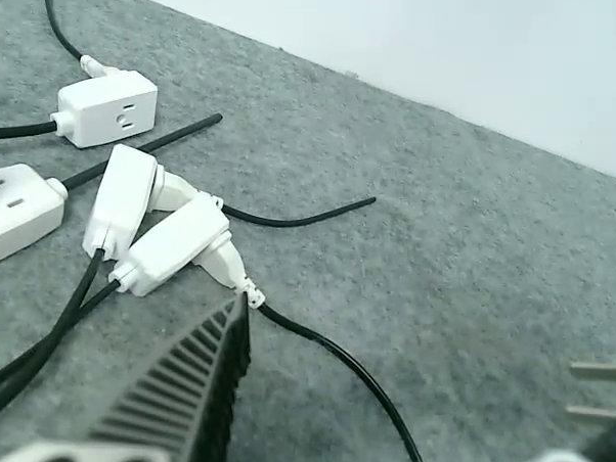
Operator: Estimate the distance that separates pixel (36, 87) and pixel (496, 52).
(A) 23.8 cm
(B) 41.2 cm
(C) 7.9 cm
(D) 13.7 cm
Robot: (B)
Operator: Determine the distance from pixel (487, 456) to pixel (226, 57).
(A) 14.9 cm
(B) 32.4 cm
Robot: (B)
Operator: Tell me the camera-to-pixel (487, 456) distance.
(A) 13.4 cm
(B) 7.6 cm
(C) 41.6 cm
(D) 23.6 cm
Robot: (D)
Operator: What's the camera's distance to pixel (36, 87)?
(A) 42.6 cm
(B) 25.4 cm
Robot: (B)
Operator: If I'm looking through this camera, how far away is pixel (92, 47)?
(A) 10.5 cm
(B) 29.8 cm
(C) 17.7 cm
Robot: (B)
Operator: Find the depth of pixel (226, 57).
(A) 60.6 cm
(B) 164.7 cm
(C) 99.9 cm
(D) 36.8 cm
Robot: (D)
